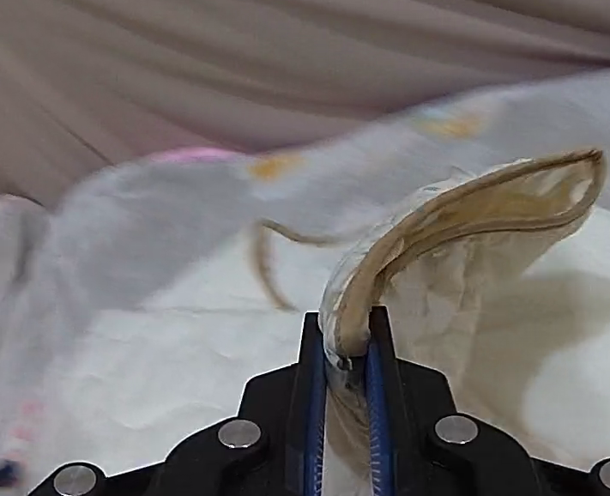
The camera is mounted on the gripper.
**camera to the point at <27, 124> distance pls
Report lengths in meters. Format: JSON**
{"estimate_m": 0.68}

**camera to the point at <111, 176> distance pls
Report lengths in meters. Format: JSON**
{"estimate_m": 0.63}

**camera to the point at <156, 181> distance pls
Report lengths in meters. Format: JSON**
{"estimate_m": 0.60}

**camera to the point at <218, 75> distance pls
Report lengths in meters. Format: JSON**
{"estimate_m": 0.52}

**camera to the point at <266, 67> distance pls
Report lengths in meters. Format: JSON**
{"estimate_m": 0.49}

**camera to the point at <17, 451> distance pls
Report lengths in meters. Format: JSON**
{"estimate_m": 0.48}

